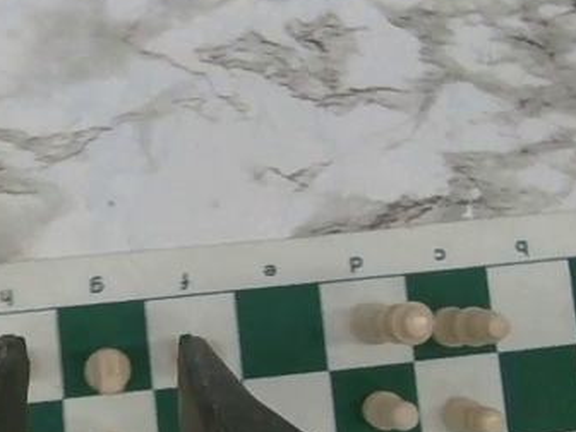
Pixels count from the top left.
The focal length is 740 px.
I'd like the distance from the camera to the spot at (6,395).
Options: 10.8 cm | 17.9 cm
10.8 cm
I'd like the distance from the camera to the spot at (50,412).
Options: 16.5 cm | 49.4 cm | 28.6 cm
28.6 cm
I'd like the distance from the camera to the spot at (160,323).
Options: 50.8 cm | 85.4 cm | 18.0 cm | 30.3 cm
30.3 cm
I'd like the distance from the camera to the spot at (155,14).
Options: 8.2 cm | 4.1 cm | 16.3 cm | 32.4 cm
32.4 cm
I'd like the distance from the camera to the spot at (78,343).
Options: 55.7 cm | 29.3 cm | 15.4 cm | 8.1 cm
29.3 cm
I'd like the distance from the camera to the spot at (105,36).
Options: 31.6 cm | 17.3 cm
31.6 cm
